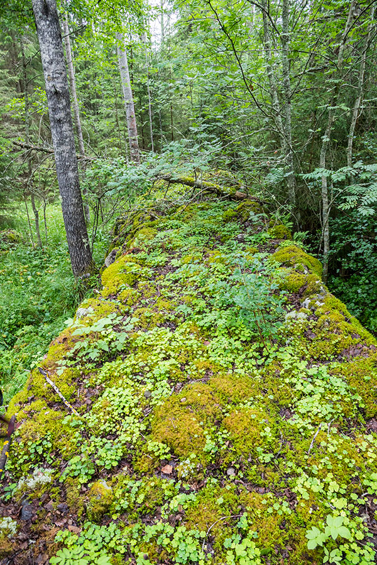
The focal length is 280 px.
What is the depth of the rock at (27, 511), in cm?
198.1
